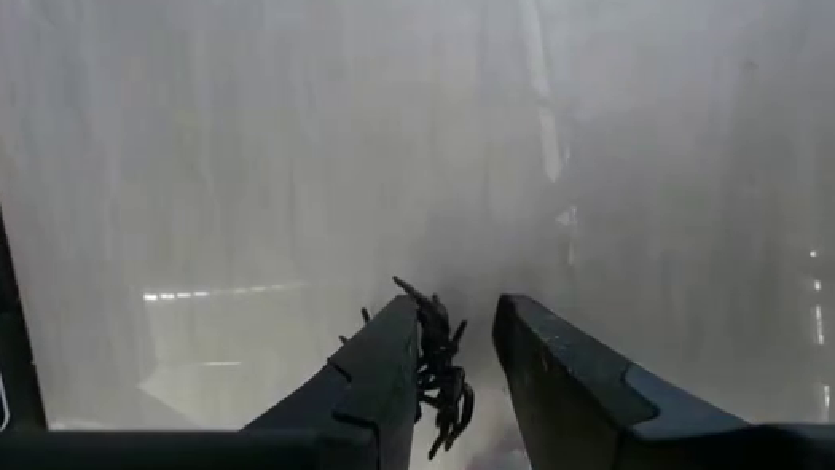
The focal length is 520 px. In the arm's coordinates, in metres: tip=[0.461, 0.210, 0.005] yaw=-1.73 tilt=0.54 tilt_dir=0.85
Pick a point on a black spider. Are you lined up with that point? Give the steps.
Black spider: at (439, 372)
Going straight down, the gripper lands at: (475, 325)
Offset right in the image ≈ -0.004 m
Offset up in the image ≈ -0.008 m
Image right, in the arm's axes = (cos(yaw), sin(yaw)) = (cos(-1.73), sin(-1.73)) = (-0.159, -0.987)
Image up, in the arm's axes = (-sin(yaw), cos(yaw)) = (0.987, -0.159)
Move = offset right × image right + offset up × image up = -0.004 × (-0.159, -0.987) + (-0.008) × (0.987, -0.159) = (-0.007, 0.005) m
Target = tip + move = (0.461, 0.210) + (-0.007, 0.005) = (0.454, 0.215) m
Distance to move = √((-0.007)² + 0.005²) = 0.009 m
Lined up (within 0.02 m)? 0.009 < 0.02, so yes
